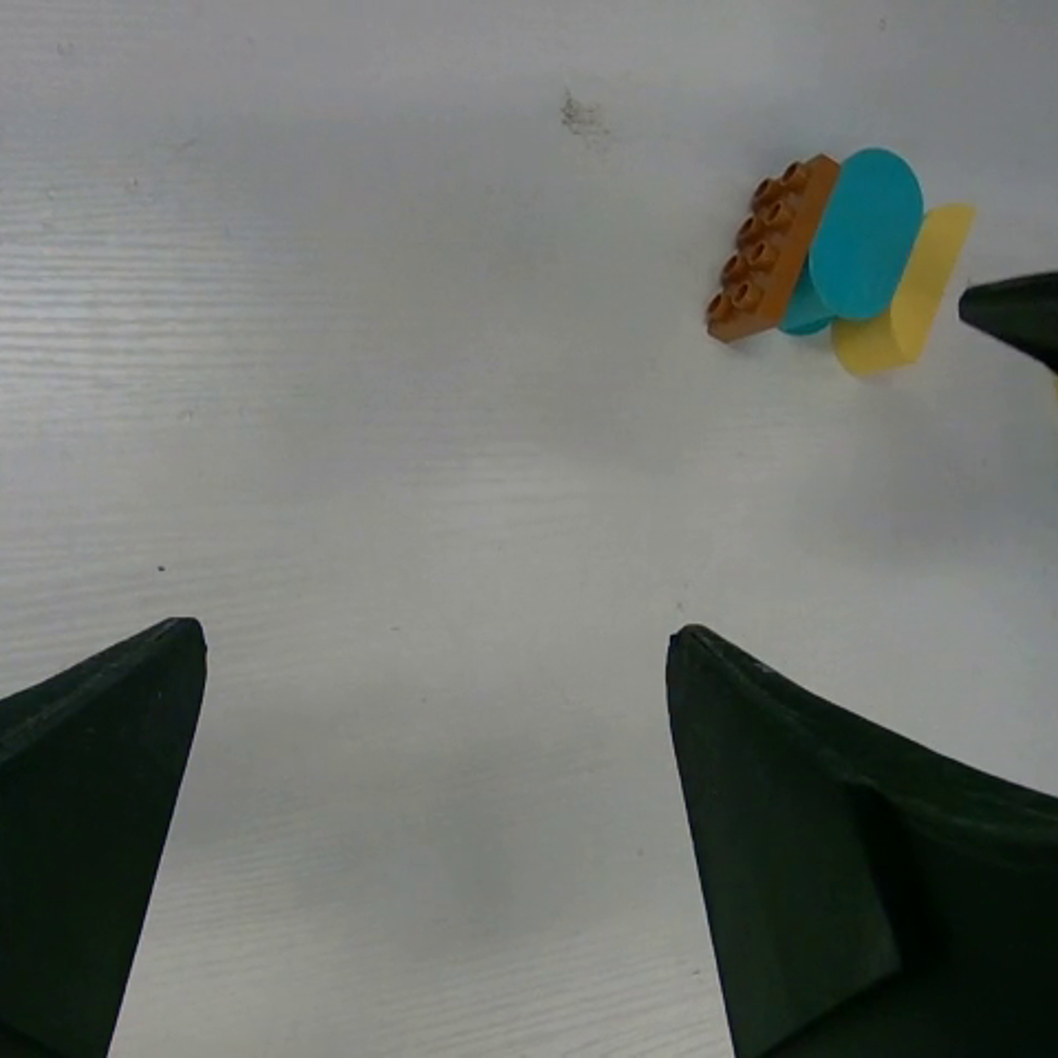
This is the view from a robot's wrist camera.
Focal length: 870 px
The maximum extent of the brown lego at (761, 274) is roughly 0.064 m.
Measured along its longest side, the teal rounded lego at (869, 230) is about 0.063 m.
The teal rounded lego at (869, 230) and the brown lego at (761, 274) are 0.042 m apart.
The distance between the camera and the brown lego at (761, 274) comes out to 0.294 m.
